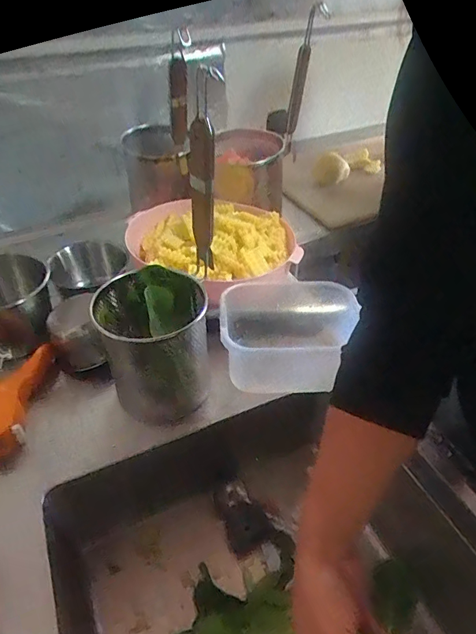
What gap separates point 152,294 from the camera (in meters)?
0.529

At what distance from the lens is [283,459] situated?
693 millimetres

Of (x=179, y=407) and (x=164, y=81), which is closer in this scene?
(x=179, y=407)

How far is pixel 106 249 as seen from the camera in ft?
2.414

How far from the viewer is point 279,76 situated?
1.145 m

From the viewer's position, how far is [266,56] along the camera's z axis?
3.514ft

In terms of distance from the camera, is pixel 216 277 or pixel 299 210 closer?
pixel 216 277

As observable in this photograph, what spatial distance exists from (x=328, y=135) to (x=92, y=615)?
128.4 cm

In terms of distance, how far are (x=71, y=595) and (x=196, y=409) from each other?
28.7 cm

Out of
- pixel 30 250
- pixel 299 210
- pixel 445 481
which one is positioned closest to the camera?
pixel 445 481

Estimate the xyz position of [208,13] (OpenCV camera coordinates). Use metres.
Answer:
(-0.062, -0.648, 0.908)

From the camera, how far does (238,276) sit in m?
0.653

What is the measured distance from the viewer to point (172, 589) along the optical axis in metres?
0.592

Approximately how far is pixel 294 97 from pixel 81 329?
490 mm

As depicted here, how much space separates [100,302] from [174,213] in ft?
1.081

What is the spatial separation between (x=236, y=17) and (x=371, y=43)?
523mm

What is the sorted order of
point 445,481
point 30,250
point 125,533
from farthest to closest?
point 30,250 → point 125,533 → point 445,481

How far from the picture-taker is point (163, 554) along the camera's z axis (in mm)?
621

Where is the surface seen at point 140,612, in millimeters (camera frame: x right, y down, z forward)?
(-130, 391, 563)

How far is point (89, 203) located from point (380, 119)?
3.137ft

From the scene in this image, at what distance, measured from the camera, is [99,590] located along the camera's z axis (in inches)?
22.34

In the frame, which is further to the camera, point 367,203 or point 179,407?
point 367,203

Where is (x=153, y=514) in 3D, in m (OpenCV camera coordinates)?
(-0.128, 0.298, 0.644)
